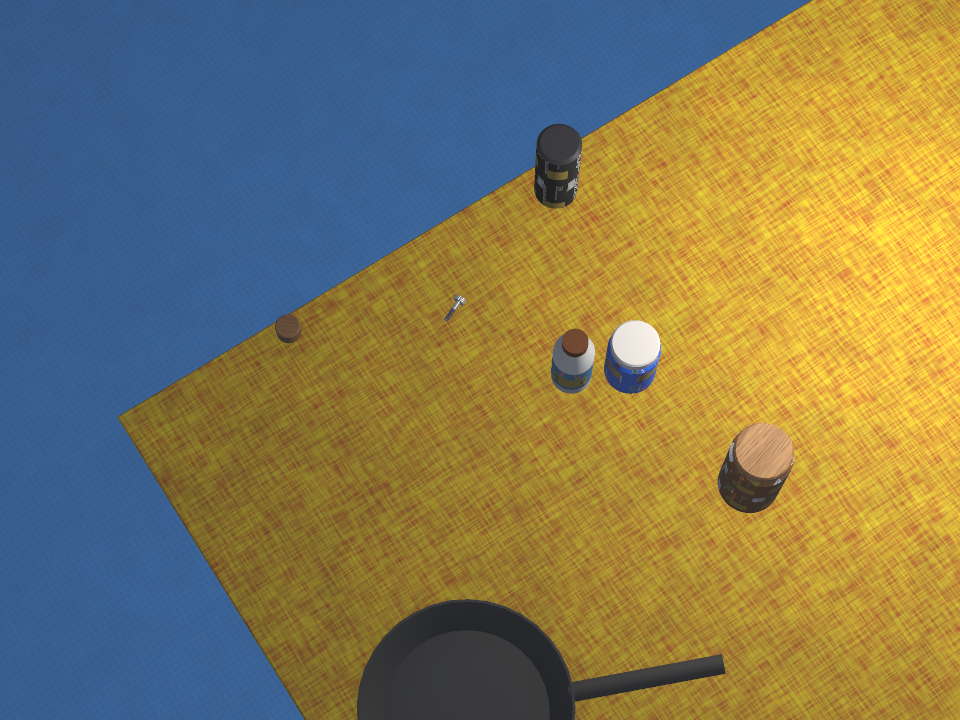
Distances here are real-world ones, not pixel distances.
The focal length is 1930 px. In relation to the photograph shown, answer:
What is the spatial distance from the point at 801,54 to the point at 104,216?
136.9 cm

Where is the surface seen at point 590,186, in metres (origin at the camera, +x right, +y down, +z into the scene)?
(0.136, -0.213, 2.369)

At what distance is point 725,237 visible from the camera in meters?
2.35

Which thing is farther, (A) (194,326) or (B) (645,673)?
(A) (194,326)

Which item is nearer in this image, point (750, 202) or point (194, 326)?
point (750, 202)

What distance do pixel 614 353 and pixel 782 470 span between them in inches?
9.28

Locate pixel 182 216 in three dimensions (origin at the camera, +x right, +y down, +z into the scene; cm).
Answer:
(-50.8, -24.5, 329.9)

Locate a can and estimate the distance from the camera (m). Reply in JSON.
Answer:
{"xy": [557, 165], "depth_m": 2.237}

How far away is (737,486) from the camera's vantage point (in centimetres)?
215.2

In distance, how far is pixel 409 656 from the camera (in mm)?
2175

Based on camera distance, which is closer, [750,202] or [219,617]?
[750,202]

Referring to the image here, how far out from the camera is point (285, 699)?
3029mm

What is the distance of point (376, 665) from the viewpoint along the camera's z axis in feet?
7.03

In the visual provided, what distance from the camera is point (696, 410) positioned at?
2.27 meters

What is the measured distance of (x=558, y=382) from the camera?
226.0 centimetres

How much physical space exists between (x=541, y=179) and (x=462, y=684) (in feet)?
1.97

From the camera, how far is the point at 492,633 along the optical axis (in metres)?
2.18

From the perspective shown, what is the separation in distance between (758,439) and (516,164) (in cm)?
130.6
